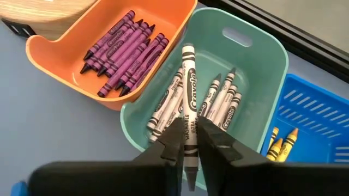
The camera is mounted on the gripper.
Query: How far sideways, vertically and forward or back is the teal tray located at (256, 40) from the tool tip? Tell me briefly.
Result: 7.5 centimetres to the right, 4.7 centimetres up and 9.4 centimetres forward to get there.
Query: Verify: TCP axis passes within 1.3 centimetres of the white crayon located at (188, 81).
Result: No
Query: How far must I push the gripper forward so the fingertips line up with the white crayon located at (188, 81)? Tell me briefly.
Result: About 1.1 centimetres.
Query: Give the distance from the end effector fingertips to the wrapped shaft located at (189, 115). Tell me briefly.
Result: roughly 1.0 centimetres
